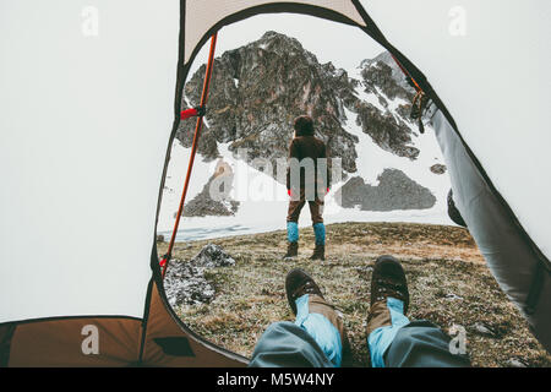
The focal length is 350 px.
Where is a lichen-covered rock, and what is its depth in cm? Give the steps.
Position in the image: (194, 277)
Endpoints: (169, 300), (223, 250)
Size in the image = √((223 − 169)² + (300 − 250)²) = 74 px
Physical size ≈ 57.4 cm
Distance = focal length × physical size ÷ size in the image = 350 × 57.4 ÷ 74 = 271.5 cm
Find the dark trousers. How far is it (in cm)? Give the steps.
Position in the image: (398, 353)
Endpoints: (256, 348), (467, 358)
Size in the image = √((467 − 256)² + (358 − 348)²) = 211 px
Physical size ≈ 62.3 cm
Distance = focal length × physical size ÷ size in the image = 350 × 62.3 ÷ 211 = 103.3 cm
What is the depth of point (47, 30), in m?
1.23
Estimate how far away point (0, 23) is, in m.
1.23
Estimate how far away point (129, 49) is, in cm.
127.9
